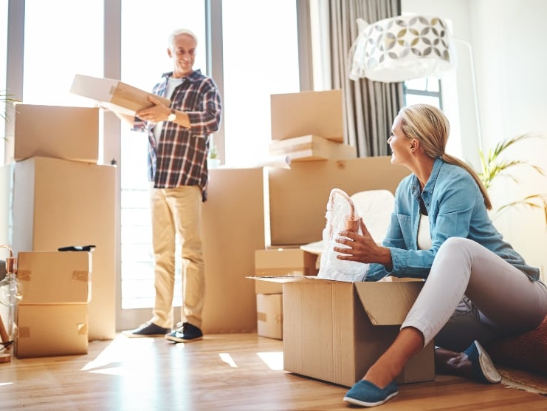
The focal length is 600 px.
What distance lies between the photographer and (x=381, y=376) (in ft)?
4.54

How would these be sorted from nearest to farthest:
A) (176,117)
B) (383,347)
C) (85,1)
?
(383,347) < (176,117) < (85,1)

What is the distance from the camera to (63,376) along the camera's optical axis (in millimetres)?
1855

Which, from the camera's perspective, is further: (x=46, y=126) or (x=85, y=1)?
(x=85, y=1)

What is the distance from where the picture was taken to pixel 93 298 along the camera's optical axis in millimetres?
2760

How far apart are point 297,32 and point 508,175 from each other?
65.8 inches

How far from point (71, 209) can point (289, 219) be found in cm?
111

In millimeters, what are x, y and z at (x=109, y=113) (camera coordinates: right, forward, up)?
(-928, 3353, 520)

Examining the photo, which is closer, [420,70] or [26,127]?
[26,127]

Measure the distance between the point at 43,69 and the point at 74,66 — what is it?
17 centimetres

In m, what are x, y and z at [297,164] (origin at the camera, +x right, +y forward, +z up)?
(0.13, 3.21, 0.22)

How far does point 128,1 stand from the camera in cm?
357

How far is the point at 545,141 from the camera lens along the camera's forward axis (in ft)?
12.2

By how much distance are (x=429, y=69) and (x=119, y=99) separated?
5.44 ft

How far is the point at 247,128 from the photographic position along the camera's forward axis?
382cm

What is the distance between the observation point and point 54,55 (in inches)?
132

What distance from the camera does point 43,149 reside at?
2697mm

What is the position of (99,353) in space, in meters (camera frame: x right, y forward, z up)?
(-0.70, 2.37, -0.59)

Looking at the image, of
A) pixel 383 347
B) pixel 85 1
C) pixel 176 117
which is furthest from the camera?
pixel 85 1

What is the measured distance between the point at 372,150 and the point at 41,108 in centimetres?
204

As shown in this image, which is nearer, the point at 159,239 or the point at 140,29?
the point at 159,239

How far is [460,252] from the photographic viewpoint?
4.80ft

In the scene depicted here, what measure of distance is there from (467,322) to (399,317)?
1.22 ft
